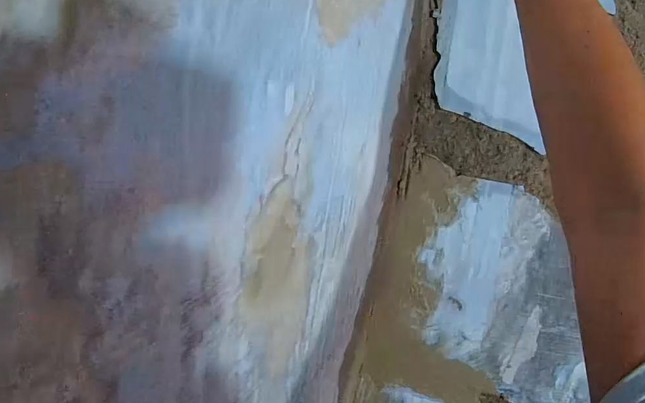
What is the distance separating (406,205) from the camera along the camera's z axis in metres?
0.516

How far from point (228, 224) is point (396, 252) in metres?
0.385

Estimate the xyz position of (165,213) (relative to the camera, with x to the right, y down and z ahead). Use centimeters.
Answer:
(-5.7, 0.4, 13.6)

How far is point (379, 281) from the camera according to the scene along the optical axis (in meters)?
0.549

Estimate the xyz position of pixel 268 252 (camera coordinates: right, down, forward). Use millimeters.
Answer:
(-30, 28, 223)

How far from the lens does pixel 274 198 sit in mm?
214

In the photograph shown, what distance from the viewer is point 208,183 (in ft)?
0.519

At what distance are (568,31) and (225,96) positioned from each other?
0.710 ft

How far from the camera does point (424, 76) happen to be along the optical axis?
1.555ft

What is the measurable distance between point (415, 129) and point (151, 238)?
416 mm

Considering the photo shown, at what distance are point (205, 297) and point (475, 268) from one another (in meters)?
0.415

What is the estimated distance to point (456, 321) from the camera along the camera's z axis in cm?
52.0

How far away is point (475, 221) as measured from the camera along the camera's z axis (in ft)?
1.595

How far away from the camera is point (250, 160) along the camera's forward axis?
0.599 feet

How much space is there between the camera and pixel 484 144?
46.8cm

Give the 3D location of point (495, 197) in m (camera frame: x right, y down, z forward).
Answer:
(0.217, -0.006, 0.471)
